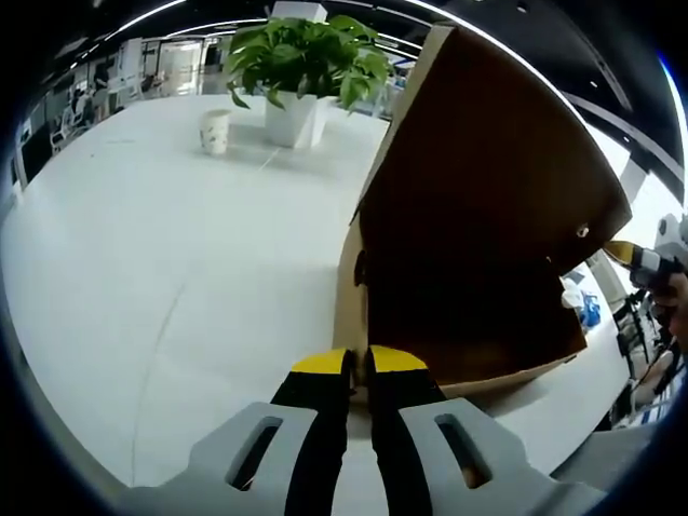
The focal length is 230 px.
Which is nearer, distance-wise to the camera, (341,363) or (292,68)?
(341,363)

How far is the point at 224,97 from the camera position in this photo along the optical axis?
0.757 metres

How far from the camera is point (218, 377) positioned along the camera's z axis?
0.151 m

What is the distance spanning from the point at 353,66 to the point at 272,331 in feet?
1.632

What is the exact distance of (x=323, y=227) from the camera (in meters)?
0.301

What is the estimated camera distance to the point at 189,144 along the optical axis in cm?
39.2

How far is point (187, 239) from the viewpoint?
0.233 metres

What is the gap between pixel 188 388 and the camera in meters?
0.135

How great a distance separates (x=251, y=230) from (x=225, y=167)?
181mm

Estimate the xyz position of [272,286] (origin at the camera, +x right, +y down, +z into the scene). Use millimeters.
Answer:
(-73, 29, 225)

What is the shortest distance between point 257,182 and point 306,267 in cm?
18.3

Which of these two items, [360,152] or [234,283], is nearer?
[234,283]

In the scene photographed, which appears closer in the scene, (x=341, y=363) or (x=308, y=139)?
(x=341, y=363)

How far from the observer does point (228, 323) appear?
186mm

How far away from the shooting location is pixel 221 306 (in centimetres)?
19.5

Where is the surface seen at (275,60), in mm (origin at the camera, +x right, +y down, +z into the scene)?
(-122, -334, 269)

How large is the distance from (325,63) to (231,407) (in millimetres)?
485
